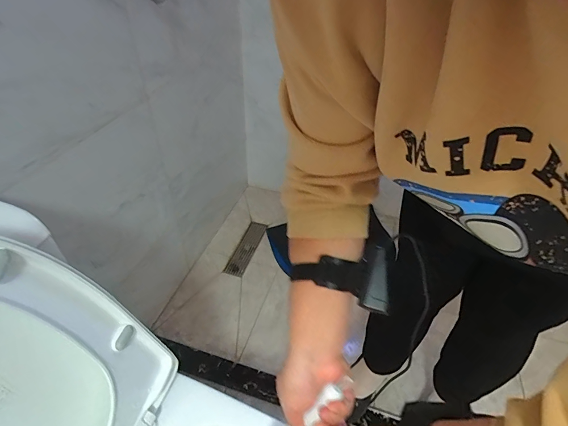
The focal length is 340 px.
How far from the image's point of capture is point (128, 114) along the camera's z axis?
0.790 metres

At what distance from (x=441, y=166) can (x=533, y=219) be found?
0.073 m

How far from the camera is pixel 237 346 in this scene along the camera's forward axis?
3.429ft

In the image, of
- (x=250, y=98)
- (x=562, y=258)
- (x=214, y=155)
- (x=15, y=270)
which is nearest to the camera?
(x=562, y=258)

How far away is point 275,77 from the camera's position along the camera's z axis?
4.925ft

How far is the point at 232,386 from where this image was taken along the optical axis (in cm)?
93.4

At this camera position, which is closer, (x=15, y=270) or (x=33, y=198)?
(x=15, y=270)

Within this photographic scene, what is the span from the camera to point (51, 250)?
1.530 ft

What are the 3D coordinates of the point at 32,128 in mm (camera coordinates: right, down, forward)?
(-406, -137, 558)

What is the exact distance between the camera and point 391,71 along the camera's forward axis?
212 mm

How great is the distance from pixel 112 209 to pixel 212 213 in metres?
0.547

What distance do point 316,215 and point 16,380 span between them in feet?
1.318

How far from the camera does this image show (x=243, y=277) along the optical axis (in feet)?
4.129

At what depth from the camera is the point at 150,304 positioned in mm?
1042

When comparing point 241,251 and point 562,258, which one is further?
point 241,251

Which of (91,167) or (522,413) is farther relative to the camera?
(91,167)

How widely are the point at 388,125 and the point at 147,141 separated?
77.9cm

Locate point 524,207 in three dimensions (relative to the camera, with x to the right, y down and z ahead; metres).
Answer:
(0.167, -0.004, 0.240)

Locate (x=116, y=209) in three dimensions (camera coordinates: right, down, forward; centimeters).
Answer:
(-39.8, -0.7, 81.9)

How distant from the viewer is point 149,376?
0.525m

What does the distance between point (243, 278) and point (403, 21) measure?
1143mm

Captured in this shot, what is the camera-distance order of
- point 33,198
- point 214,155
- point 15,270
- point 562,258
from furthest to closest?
1. point 214,155
2. point 33,198
3. point 15,270
4. point 562,258

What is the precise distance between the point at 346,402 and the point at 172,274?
0.884 meters
